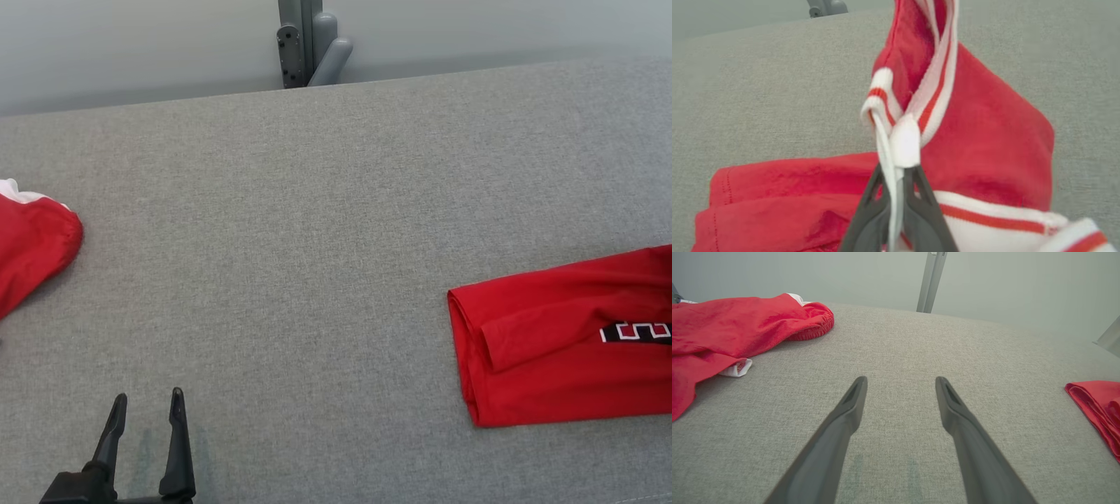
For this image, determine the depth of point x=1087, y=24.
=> approx. 32.2 cm
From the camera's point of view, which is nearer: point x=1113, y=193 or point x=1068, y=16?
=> point x=1113, y=193
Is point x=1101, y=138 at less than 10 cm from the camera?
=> no
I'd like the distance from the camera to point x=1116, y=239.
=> approx. 17.7 cm
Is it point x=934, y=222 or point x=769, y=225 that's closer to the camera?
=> point x=934, y=222
